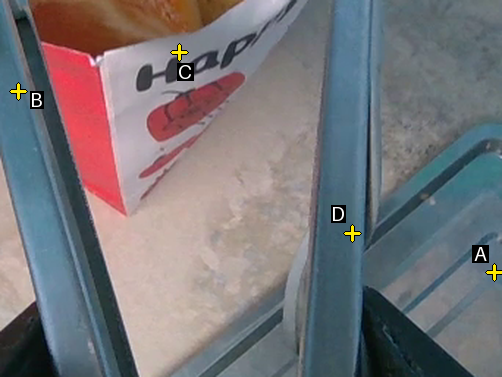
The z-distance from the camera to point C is 172 mm.
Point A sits 424 mm from the camera.
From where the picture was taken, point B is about 88 mm away.
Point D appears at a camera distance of 86 mm.
